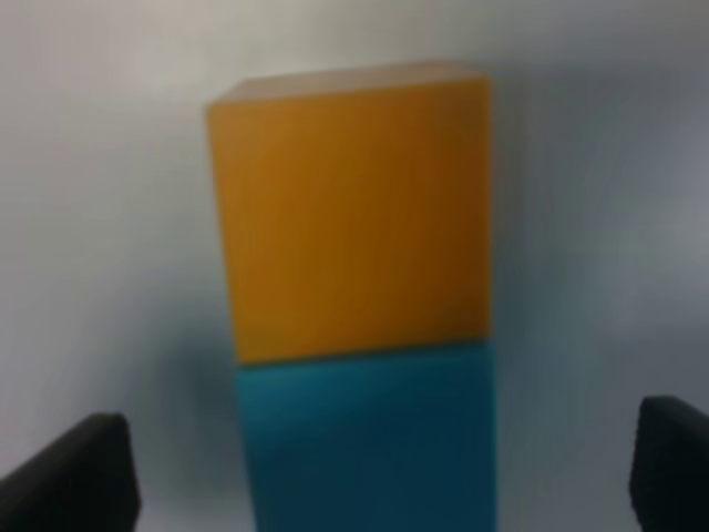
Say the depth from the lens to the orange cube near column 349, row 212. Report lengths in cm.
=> 11.2 centimetres.
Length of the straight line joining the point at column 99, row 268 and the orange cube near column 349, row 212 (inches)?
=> 3.1 inches.
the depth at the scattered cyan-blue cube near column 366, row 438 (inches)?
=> 4.7 inches.
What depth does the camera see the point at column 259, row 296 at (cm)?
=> 11.5 centimetres.
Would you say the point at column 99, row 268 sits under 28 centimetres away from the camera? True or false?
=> True.
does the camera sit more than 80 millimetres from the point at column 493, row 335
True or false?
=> True.
